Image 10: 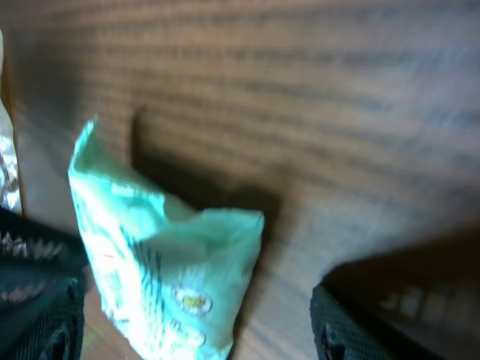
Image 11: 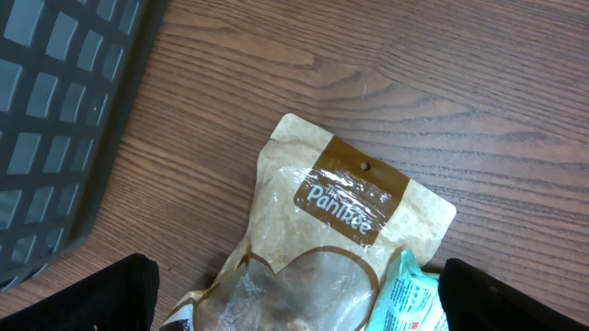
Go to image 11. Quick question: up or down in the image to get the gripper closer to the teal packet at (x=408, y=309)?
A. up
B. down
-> B
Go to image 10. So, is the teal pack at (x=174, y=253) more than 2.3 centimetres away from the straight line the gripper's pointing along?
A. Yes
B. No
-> B
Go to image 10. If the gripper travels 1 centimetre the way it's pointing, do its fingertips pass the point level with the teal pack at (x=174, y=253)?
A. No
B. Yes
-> A
